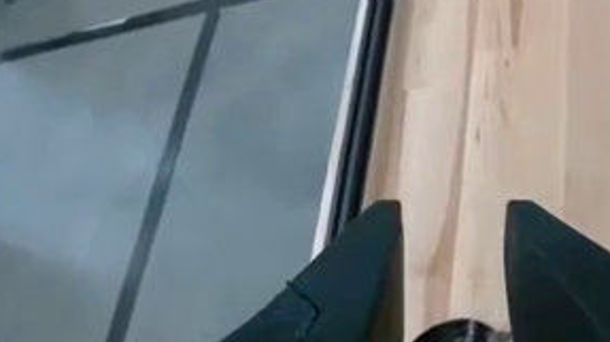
- How far is the spot at pixel (570, 211) from me, looking through this camera in metres?
- 0.50 metres
- Can you see whether the spot at pixel (139, 245) or the spot at pixel (392, 39) is farther from the camera?
- The spot at pixel (139, 245)
- What depth would a depth sensor at the camera report for the spot at pixel (181, 294) in metres?
- 1.98 metres
- the depth at the spot at pixel (287, 215) in metres?
- 1.87 metres
- Compute the norm of the vector from the spot at pixel (139, 245) to the spot at pixel (113, 298). I need it in metres.
- 0.17 metres
- Depth to the spot at pixel (1, 56), please. I need it in metres.
- 3.27 metres
